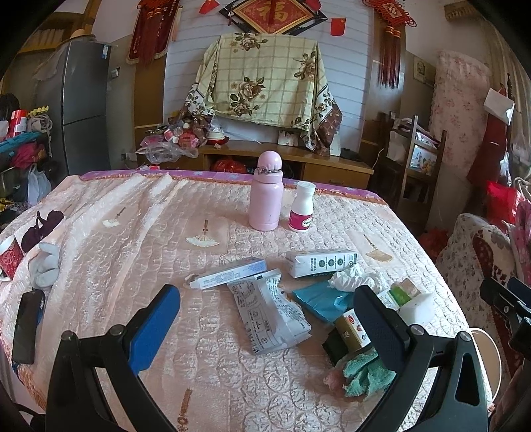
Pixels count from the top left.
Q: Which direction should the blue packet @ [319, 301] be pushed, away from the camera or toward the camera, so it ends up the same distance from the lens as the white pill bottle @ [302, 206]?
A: away from the camera
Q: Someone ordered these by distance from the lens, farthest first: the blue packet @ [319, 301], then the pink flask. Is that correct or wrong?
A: wrong
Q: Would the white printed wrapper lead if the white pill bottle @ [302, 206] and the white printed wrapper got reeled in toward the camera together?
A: yes
